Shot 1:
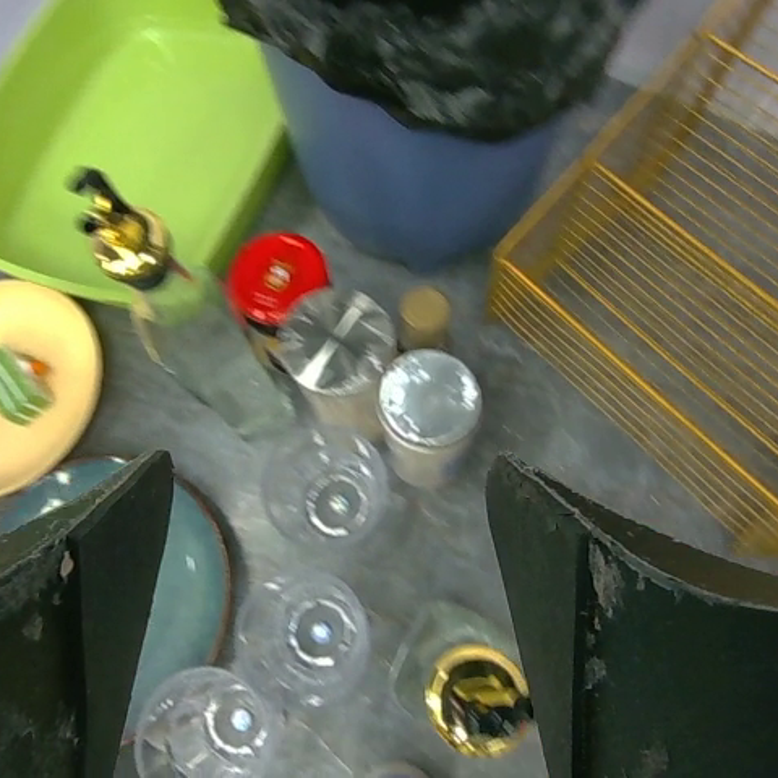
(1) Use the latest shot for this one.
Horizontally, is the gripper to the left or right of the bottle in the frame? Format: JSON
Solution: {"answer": "right"}
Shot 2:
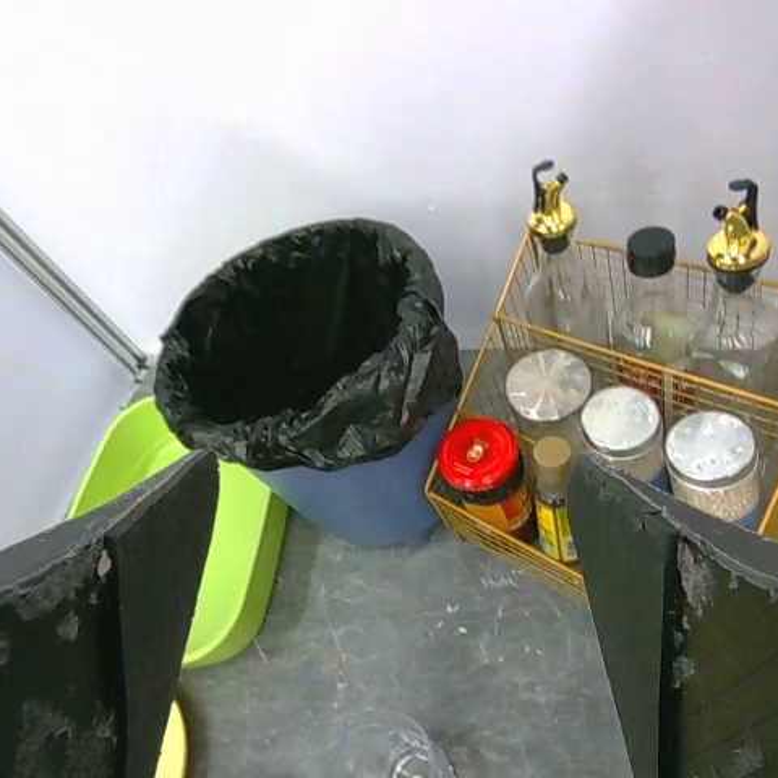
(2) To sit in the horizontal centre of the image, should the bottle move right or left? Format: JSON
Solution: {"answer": "left"}
